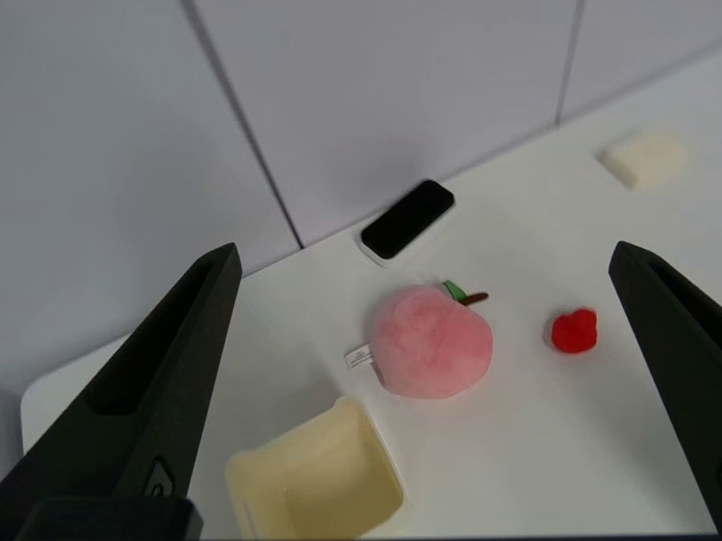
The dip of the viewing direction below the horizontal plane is 55°.
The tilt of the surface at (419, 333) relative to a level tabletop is 18°.
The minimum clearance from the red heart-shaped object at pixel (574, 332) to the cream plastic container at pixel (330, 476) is 20.9 cm.
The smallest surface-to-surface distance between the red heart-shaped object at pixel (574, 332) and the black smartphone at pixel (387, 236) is 19.2 cm.
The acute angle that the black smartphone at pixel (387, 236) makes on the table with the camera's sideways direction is 41°.
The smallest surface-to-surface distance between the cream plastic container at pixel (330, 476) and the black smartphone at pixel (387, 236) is 22.0 cm.
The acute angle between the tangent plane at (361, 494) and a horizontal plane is 6°.
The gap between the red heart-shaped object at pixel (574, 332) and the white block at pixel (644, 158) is 20.9 cm.
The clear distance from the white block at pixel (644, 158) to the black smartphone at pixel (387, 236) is 20.7 cm.
